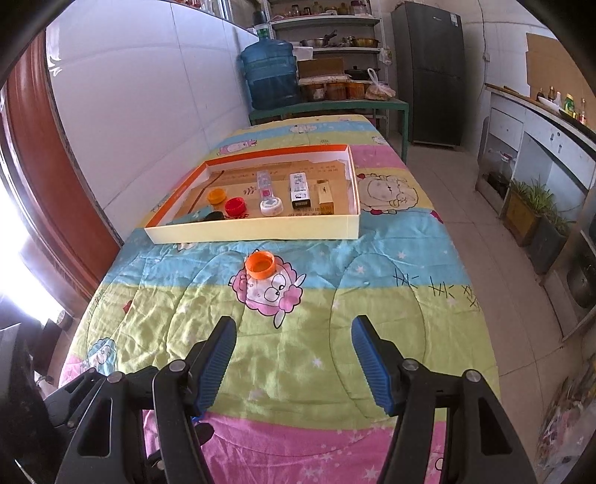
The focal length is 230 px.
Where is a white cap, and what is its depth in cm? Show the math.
Position in the image: (272, 207)
Edge pixels: (260, 209), (282, 204)
Span in the image = sqrt((282 - 260)**2 + (209 - 204)**2) = 23 px
Physical span ~ 3.0 cm
Distance from the camera = focal length * physical span / span in the image = 230 * 3.0 / 23 = 30.0 cm
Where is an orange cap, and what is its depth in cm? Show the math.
Position in the image: (259, 266)
Edge pixels: (245, 267), (274, 263)
Span in the image = sqrt((274 - 245)**2 + (267 - 263)**2) = 29 px
Physical span ~ 3.2 cm
Distance from the camera = focal length * physical span / span in the image = 230 * 3.2 / 29 = 25.4 cm
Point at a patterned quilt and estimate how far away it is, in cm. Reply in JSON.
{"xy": [294, 414], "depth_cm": 13.9}
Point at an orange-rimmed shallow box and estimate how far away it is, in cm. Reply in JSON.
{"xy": [232, 174], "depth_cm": 42.5}
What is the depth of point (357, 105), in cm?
90.4
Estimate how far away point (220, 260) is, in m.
0.26
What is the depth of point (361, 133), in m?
0.52
